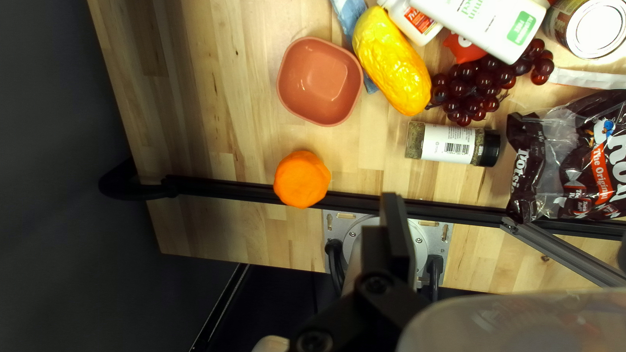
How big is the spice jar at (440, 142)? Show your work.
True span ≈ 10.6 cm
Opposite edges: (407, 139), (499, 149)
Span in pixels = √((499 − 407)² + (149 − 139)²) = 93 px
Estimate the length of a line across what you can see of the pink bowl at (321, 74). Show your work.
True span ≈ 9.6 cm
Opposite edges: (280, 66), (358, 97)
Span in pixels = √((358 − 280)² + (97 − 66)²) = 84 px
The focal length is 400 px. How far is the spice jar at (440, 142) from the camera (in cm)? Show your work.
Depth = focal length × true span ÷ span in pixels = 400 × 10.6 ÷ 93 = 45.6 cm
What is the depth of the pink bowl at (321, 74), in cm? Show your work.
Depth = focal length × true span ÷ span in pixels = 400 × 9.6 ÷ 84 = 45.7 cm
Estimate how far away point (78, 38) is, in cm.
51.2
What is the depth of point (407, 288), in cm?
10.0
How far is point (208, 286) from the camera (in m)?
0.92
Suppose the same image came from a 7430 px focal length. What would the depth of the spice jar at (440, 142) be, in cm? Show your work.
Depth = focal length × true span ÷ span in pixels = 7430 × 10.6 ÷ 93 = 846.9 cm
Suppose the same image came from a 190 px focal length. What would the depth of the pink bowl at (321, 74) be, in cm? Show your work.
Depth = focal length × true span ÷ span in pixels = 190 × 9.6 ÷ 84 = 21.7 cm
